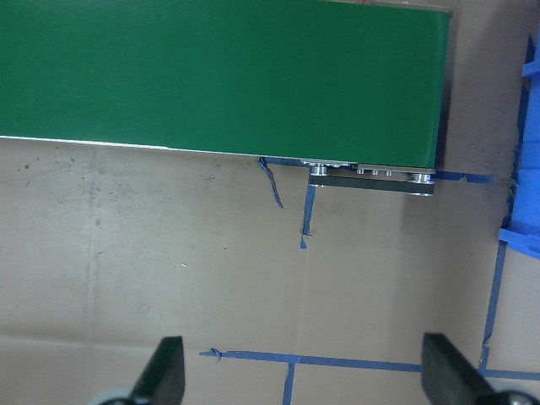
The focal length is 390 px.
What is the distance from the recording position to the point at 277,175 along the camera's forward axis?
17.98 inches

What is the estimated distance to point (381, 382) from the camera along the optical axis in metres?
0.484

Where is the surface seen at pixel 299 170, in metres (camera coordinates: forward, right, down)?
(0.457, 0.033, -0.037)

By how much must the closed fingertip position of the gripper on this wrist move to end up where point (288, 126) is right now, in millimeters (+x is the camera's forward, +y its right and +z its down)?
(221, 4, -131)

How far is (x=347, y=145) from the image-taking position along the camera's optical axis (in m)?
0.383

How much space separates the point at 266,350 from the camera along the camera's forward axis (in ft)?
1.566

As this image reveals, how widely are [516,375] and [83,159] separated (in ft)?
1.927

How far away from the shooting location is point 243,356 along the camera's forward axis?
1.567 feet

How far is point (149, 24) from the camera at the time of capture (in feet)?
1.218

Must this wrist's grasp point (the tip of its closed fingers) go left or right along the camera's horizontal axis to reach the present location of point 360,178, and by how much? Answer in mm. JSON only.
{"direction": "right", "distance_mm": 78}

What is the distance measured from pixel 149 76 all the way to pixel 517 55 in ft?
1.343

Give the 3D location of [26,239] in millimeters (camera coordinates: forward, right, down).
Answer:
(458, -287, 43)

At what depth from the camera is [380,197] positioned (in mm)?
462

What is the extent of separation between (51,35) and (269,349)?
1.346 feet

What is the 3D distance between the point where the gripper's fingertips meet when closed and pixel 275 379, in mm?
358

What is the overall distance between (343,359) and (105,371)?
290 mm

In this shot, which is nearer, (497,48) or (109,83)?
(109,83)

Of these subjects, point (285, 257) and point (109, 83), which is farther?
point (285, 257)

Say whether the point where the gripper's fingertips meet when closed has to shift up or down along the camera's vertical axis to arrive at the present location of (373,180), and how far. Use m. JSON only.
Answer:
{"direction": "up", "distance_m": 0.080}

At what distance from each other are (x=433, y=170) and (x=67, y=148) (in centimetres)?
39.9

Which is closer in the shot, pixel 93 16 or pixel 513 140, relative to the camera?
pixel 93 16

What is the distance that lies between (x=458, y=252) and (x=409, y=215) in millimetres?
76

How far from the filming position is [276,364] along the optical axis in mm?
479

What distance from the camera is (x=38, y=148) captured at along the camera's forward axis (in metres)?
0.448

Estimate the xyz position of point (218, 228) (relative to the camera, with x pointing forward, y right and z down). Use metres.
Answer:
(0.462, -0.062, 0.030)
